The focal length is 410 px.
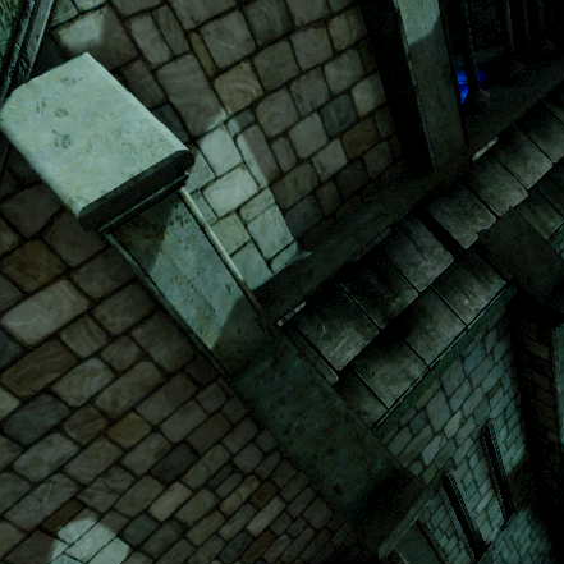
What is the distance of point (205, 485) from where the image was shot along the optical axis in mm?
4519

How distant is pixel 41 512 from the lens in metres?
3.70

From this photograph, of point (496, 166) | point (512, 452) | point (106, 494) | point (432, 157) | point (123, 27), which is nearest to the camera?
point (123, 27)

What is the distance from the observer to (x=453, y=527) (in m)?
5.86

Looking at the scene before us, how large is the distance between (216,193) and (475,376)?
3866mm

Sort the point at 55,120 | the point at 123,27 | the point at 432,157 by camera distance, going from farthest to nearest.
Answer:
1. the point at 432,157
2. the point at 123,27
3. the point at 55,120

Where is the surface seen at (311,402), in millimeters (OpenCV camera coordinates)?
(287, 1131, 3791)

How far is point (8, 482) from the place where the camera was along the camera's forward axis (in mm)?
3508

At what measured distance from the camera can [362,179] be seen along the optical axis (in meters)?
4.53

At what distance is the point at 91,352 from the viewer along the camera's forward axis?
3566mm

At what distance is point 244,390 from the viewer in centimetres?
377

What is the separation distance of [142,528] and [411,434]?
302cm

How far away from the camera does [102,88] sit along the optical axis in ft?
9.36

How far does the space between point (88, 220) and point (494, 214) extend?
4.20 metres

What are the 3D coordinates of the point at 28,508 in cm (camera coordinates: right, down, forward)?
(-211, 191, 364)

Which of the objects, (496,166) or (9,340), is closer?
(9,340)

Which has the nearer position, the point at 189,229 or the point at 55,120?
the point at 55,120

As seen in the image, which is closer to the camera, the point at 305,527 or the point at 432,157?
the point at 432,157

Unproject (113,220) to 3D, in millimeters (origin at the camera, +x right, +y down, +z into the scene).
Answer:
(-1026, -374, 2674)

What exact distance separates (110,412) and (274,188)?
252 cm

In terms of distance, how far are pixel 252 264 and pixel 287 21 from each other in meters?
2.17

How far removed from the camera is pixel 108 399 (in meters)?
3.74

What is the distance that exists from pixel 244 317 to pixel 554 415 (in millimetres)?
4896
